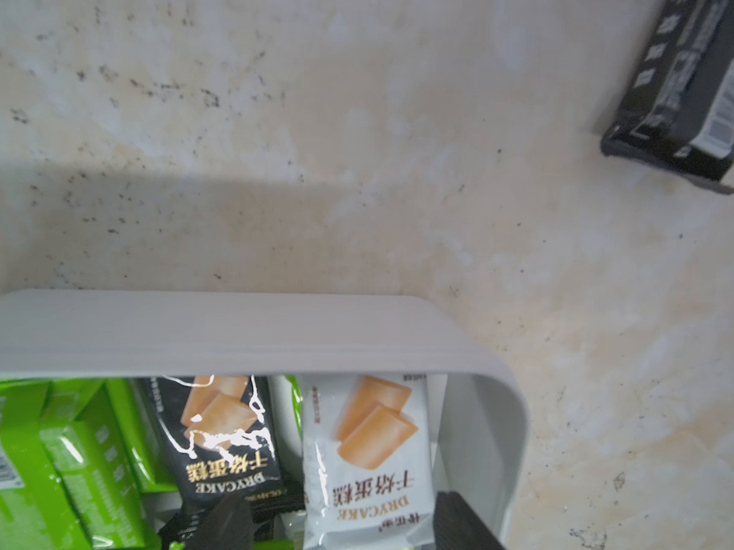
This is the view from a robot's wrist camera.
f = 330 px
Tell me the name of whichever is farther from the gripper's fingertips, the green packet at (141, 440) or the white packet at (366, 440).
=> the green packet
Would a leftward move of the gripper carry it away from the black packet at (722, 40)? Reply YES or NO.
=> YES
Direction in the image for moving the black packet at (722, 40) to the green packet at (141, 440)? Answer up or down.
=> down
